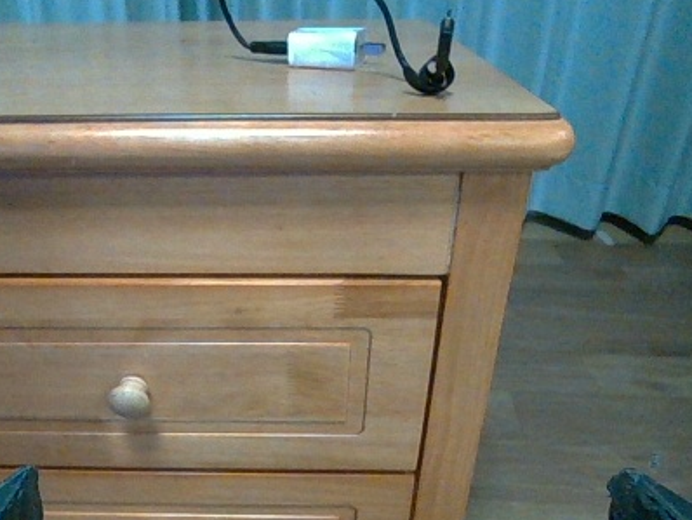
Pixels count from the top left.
> Camera view: the round knob located at (129, 397) left or right of the gripper?
(a) left
(b) right
a
> distance camera the round knob located at (129, 397)
(a) 759mm
(b) 418mm
b
